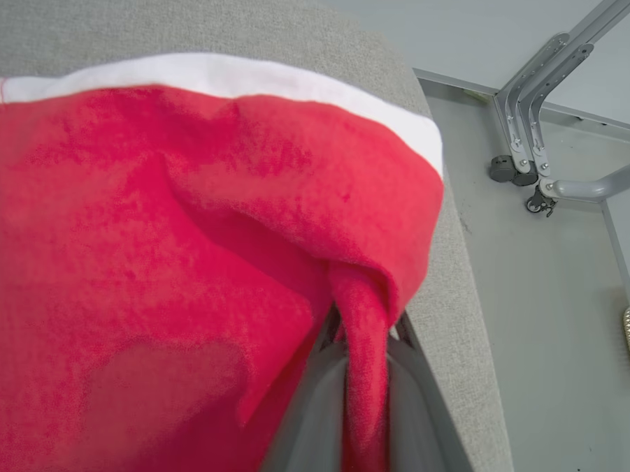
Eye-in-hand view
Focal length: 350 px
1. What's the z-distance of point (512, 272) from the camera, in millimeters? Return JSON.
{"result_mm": 676}
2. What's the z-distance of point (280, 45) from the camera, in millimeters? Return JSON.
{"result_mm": 216}
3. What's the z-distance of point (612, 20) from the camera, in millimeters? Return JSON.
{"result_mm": 565}
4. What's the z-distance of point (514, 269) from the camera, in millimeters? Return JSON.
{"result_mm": 681}
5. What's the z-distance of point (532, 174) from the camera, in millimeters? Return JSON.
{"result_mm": 730}
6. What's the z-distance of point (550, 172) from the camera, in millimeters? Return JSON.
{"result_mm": 782}
